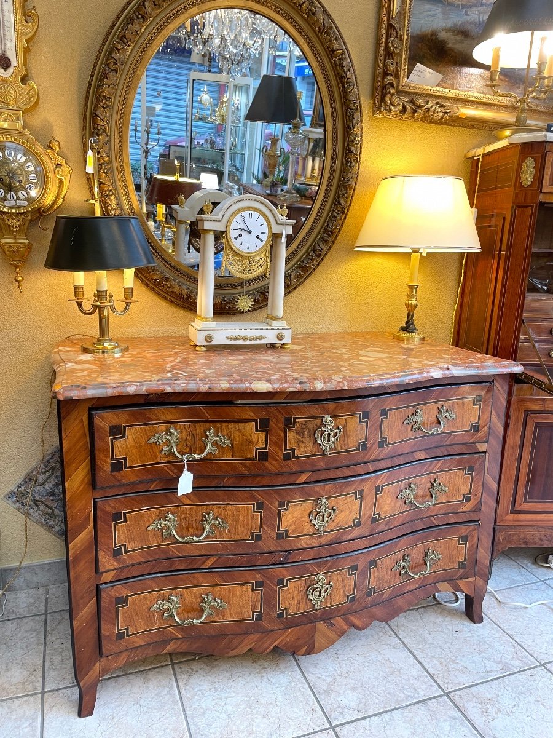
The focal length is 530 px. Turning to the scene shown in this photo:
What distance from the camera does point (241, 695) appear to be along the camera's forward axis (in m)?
1.54

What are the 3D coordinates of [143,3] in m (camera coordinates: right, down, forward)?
(-0.40, -1.11, 1.61)

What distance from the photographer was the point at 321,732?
1.44 meters

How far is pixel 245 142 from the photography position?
181cm

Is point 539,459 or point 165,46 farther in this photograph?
point 539,459

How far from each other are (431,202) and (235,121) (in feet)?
2.35

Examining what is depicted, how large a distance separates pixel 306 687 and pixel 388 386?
936 millimetres

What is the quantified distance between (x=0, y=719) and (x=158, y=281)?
4.42 ft

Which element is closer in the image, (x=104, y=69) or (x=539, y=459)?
(x=104, y=69)

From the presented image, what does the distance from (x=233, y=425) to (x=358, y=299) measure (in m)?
0.96

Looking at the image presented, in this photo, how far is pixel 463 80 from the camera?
203cm

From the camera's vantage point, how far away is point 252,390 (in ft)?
4.39

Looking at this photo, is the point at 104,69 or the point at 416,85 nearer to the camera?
the point at 104,69

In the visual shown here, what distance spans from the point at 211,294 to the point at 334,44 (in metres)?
0.99

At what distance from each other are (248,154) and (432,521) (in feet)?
4.55

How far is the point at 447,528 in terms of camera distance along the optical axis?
69.8 inches

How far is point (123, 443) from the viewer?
52.7 inches

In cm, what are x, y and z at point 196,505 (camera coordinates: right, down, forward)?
(-22, 37, 144)

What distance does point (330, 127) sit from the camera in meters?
1.91

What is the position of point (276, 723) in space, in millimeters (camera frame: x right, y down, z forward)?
(1, 976, 1458)

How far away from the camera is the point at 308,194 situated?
1944mm
